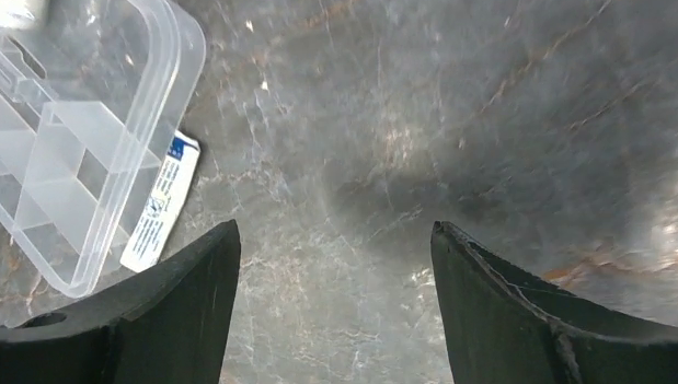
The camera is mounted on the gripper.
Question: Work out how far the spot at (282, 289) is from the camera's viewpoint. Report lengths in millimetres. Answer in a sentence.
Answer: The estimated depth of the spot at (282, 289) from the camera is 199 mm.

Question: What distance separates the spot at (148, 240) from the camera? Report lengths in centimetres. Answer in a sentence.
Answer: The spot at (148, 240) sits 23.2 cm from the camera.

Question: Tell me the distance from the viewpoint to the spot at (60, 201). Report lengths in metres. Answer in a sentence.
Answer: The spot at (60, 201) lies at roughly 0.253 m from the camera.

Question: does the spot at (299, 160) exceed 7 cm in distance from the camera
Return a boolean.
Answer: True

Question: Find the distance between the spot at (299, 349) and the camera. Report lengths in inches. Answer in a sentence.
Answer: From the lens, the spot at (299, 349) is about 7.9 in away.

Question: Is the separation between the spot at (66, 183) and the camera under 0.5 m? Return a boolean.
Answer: True

